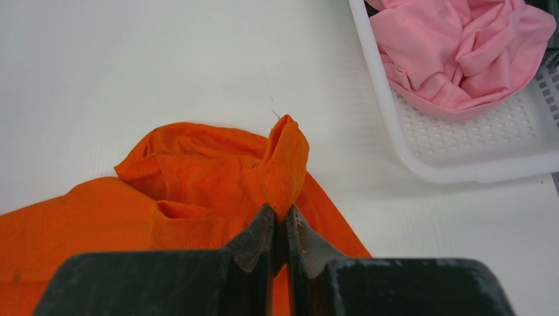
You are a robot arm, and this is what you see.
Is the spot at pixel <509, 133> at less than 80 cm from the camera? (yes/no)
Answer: Yes
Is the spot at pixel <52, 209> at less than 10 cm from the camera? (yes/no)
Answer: No
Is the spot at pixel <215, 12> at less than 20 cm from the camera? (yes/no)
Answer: No
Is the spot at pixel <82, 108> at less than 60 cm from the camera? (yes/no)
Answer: Yes
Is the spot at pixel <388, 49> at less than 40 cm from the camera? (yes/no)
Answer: Yes
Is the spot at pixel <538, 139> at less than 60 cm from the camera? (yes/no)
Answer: Yes
